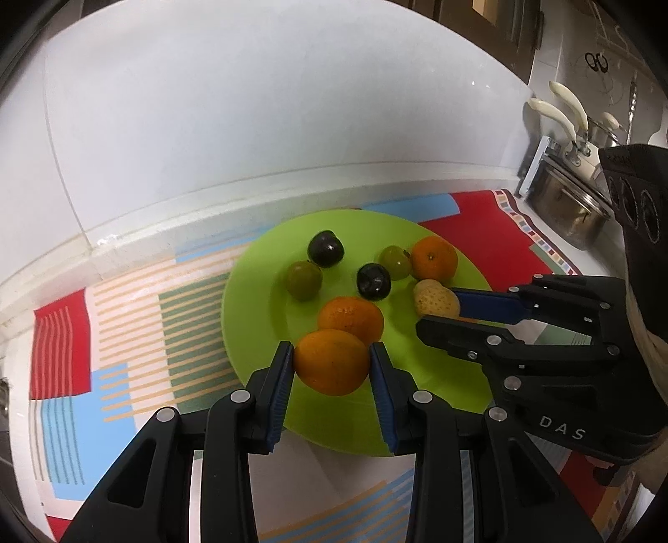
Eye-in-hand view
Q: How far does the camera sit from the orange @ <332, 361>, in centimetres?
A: 10.3 centimetres
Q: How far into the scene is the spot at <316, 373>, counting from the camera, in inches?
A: 4.1 inches
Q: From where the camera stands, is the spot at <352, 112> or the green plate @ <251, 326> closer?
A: The green plate @ <251, 326>
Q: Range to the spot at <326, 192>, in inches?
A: 9.3 inches
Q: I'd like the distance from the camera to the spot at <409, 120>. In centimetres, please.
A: 22.9 centimetres
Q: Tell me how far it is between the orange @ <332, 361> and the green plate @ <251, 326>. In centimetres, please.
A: 7.5 centimetres
